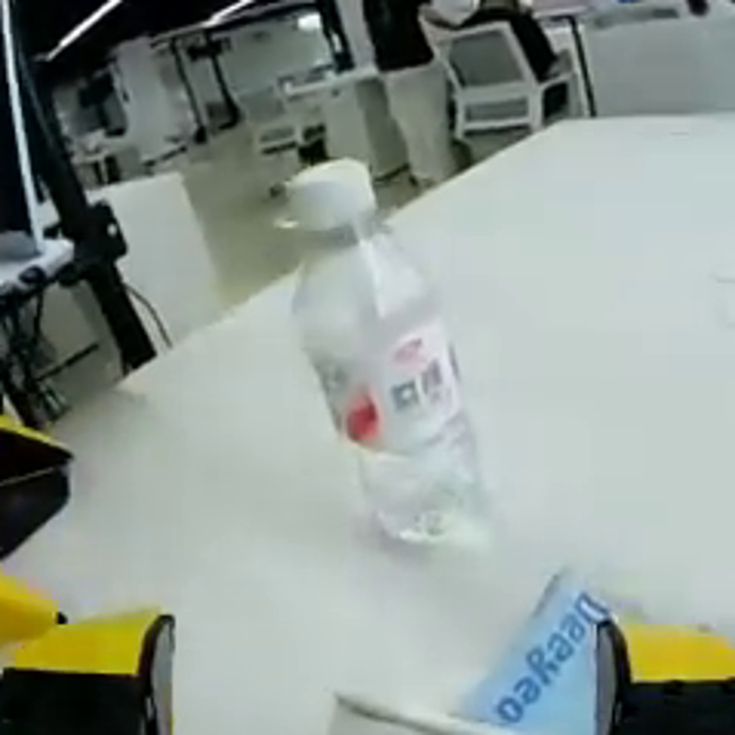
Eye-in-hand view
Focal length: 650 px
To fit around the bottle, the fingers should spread 0.055 metres.
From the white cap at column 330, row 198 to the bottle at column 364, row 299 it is 0.041 metres.
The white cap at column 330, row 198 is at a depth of 0.239 metres.
